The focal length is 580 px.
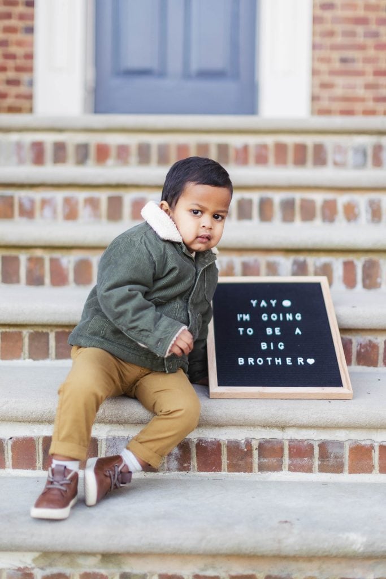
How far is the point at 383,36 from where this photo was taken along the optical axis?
3.77 meters

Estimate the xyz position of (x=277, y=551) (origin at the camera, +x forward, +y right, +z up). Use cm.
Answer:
(136, 20, -61)

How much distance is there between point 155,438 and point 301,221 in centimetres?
134

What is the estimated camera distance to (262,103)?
151 inches

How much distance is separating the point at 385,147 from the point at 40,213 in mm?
1643

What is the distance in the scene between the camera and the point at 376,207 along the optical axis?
99.7 inches

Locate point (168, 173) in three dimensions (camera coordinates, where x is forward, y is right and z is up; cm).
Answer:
(175, -7, 35)

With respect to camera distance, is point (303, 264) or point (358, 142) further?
point (358, 142)

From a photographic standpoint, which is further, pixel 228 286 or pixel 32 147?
pixel 32 147

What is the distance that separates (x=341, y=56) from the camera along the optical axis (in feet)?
12.5

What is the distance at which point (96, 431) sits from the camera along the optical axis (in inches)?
66.2

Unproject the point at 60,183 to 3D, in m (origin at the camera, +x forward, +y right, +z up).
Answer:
(2.53, -0.58, 0.46)

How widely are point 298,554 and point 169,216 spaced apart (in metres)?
0.97

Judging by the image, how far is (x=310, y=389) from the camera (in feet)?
5.74

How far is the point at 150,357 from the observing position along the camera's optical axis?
5.45 ft

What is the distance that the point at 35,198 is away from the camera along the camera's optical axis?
8.33ft

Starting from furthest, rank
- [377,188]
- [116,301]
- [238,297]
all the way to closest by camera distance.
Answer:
1. [377,188]
2. [238,297]
3. [116,301]

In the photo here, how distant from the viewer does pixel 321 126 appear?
2.79 m

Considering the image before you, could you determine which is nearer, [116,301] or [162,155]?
[116,301]

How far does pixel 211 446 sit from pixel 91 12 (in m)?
3.27

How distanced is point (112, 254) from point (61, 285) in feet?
2.49

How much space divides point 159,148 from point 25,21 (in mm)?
1697

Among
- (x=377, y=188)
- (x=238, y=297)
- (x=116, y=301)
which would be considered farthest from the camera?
(x=377, y=188)
